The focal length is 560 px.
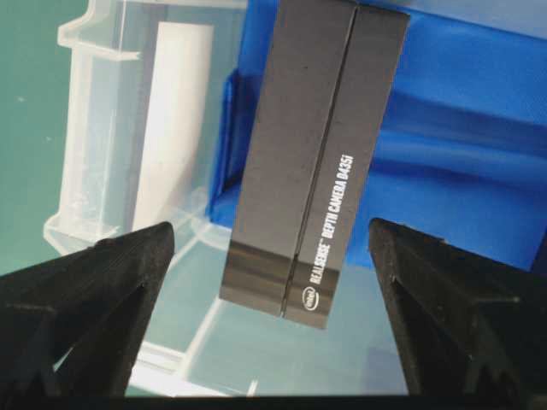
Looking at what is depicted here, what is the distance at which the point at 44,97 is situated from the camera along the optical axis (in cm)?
37.9

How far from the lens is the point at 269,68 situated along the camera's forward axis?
23.1 centimetres

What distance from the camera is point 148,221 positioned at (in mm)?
259

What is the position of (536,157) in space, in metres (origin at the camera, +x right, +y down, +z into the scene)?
(0.146, -0.030, 0.306)

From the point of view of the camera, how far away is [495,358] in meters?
0.085

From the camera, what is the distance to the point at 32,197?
1.324 feet

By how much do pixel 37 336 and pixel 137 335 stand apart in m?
0.048

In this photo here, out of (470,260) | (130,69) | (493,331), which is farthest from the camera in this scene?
(130,69)

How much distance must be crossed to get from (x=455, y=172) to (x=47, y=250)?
0.294 meters

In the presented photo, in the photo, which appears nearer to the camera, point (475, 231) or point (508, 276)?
point (508, 276)

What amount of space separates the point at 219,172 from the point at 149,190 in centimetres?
8.3

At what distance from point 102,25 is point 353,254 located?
0.205 meters

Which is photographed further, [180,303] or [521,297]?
[180,303]

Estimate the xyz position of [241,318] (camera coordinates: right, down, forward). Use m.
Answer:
(-0.015, 0.055, 0.286)

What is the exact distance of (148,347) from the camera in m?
0.242

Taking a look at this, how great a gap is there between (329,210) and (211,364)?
0.282 feet

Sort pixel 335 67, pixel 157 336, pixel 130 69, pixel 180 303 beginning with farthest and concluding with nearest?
pixel 180 303 > pixel 157 336 > pixel 335 67 > pixel 130 69

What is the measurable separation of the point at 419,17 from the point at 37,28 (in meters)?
0.244

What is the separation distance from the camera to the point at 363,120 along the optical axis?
0.229 metres

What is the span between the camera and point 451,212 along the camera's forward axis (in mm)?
321

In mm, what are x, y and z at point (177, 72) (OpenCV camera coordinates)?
(-40, -61, 241)

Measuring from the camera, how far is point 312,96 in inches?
9.07

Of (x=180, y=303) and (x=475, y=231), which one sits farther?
(x=475, y=231)
